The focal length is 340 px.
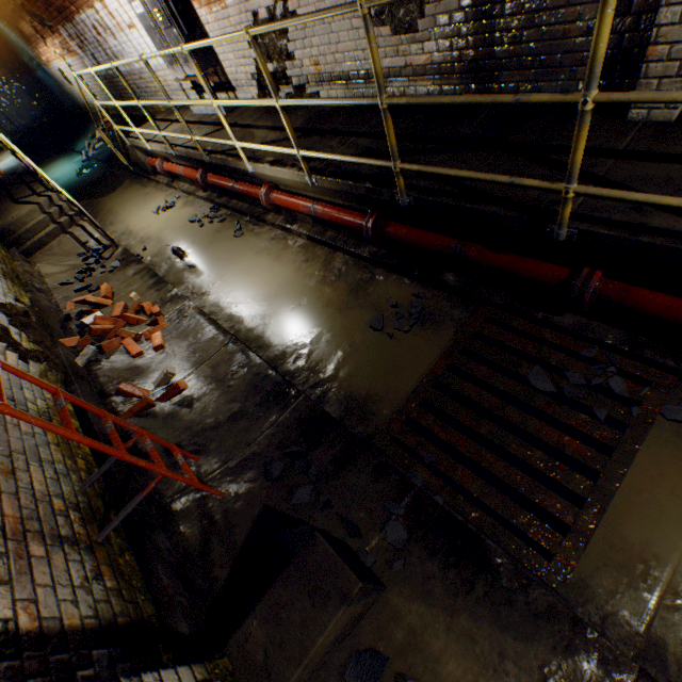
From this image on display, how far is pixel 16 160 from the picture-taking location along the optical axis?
422 inches

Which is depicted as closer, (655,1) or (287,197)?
(655,1)

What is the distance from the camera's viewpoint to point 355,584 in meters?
1.63

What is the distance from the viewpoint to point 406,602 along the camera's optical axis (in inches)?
77.0

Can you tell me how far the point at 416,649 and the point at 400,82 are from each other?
4834mm

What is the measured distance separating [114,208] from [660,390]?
10.1 meters

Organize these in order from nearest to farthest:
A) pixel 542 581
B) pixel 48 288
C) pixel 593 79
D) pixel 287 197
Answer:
pixel 593 79 → pixel 542 581 → pixel 287 197 → pixel 48 288

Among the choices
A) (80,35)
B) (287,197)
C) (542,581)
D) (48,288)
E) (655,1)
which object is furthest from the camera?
(80,35)

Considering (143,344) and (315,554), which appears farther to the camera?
(143,344)

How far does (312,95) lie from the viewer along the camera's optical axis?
464cm

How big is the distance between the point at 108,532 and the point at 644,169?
3959 millimetres

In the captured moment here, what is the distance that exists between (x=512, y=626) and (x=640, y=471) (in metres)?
1.21

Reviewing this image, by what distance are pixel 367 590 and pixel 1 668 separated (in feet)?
4.65

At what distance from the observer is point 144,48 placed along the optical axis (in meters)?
6.84

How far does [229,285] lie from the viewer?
4.70 m

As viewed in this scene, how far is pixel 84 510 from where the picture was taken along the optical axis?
2.08 m

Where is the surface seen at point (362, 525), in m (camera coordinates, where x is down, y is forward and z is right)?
(1.24, 2.28, 0.15)

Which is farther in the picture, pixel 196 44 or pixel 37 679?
pixel 196 44

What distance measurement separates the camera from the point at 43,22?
30.5ft

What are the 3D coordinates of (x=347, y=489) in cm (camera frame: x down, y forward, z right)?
(107, 246, 5)

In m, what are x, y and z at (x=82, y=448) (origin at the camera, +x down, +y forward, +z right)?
(0.83, 2.65, -2.01)

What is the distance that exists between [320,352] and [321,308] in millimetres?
602

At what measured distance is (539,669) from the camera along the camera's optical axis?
1.67 m
